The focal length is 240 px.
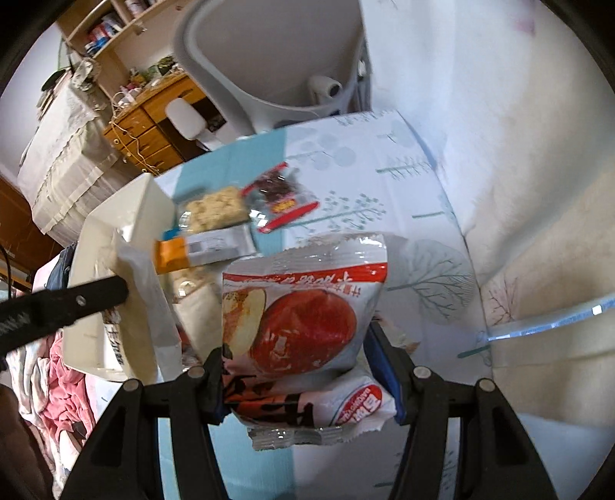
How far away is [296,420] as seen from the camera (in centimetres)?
6.8

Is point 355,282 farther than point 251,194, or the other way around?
point 251,194

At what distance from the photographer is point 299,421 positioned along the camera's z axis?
0.068m

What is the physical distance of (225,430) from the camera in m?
0.218

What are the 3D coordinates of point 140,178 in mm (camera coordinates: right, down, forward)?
(-280, -144, 299)

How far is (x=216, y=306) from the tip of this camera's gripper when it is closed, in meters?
0.156

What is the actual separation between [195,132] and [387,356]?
586 mm

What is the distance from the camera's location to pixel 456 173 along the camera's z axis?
214 mm

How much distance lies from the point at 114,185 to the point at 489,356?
172.4cm

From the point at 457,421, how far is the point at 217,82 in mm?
606

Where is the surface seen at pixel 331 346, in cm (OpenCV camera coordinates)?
(0.8, 2.9, 7.9)

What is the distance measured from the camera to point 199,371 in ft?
0.240

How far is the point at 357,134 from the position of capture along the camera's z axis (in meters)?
0.334

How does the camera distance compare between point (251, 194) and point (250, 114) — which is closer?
point (251, 194)

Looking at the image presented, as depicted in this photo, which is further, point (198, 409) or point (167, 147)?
point (167, 147)

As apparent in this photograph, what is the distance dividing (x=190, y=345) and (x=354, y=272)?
0.244m

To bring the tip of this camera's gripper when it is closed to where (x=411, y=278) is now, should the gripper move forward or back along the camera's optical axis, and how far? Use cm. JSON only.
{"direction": "forward", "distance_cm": 11.0}

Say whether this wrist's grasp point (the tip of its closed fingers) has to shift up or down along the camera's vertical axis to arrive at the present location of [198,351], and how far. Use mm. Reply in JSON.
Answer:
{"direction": "down", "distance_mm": 62}

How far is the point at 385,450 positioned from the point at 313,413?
0.196 m

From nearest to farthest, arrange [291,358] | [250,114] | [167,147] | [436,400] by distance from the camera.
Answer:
1. [436,400]
2. [291,358]
3. [250,114]
4. [167,147]

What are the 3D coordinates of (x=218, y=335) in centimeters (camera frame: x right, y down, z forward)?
(-9.8, 7.7, 23.7)

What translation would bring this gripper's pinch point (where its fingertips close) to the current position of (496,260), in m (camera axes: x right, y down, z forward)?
(0.164, -0.041, 0.028)

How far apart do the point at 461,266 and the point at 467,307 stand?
4.7 cm

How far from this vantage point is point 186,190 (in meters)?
0.378

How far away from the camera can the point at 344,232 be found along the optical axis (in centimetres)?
27.6

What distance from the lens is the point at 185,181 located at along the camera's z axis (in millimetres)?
390

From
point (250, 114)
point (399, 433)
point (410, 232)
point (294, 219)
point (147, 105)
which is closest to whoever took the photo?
point (399, 433)
